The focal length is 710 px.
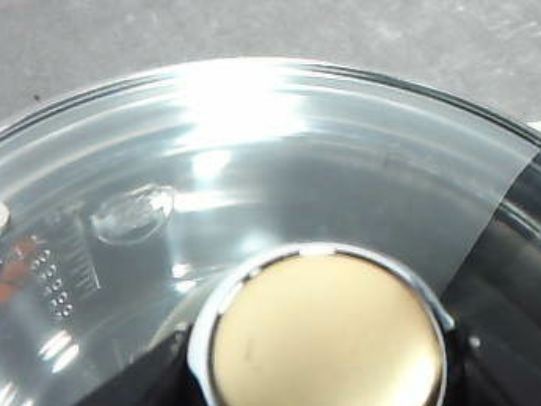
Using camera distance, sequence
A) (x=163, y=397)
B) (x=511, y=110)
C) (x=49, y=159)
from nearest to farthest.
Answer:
(x=163, y=397), (x=49, y=159), (x=511, y=110)

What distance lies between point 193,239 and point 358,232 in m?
0.05

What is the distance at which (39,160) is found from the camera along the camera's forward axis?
208mm

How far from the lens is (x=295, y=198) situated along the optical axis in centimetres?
22.0

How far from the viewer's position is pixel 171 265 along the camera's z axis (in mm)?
215

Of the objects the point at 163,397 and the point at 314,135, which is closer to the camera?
the point at 163,397

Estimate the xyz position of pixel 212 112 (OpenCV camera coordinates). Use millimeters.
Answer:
(-18, -28, 221)

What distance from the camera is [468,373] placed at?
0.354ft

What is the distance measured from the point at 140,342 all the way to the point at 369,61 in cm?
27.3

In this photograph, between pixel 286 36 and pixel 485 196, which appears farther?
pixel 286 36

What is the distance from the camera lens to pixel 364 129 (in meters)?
0.22

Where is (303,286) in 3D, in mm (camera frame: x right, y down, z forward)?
(6, 14, 119)

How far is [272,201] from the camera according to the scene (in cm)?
22.0

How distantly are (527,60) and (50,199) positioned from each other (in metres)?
0.33

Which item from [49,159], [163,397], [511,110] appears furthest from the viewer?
[511,110]

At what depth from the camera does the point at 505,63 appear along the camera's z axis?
0.43m

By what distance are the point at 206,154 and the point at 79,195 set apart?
0.04m

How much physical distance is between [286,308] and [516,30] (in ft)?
1.29

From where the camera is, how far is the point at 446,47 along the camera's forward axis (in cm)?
44.0

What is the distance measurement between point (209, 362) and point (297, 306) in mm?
17

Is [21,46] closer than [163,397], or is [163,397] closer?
[163,397]

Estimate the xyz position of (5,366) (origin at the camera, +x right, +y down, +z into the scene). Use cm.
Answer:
(-7.1, 4.4, 19.8)

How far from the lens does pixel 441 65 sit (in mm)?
432
